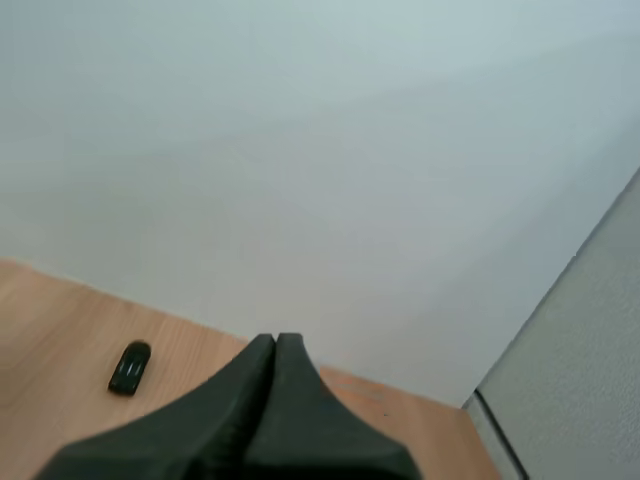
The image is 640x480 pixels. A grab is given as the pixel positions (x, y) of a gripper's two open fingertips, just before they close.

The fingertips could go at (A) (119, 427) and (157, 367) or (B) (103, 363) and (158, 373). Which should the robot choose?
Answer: B

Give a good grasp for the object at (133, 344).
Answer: [[107, 365], [152, 378]]

